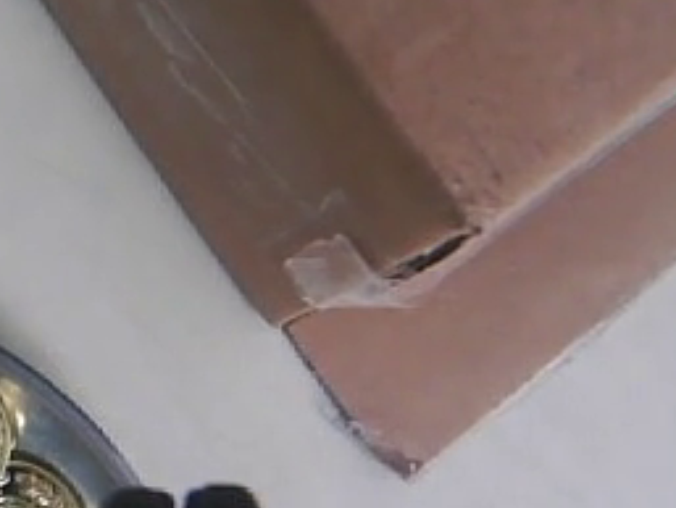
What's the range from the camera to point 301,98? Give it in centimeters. ~26.0 cm
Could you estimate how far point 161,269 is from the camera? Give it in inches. ~13.0 in
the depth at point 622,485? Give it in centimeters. ~37.3 cm
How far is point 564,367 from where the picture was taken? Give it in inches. ~14.7 in
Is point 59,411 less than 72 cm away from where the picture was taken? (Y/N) Y
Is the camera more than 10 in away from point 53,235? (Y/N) Y
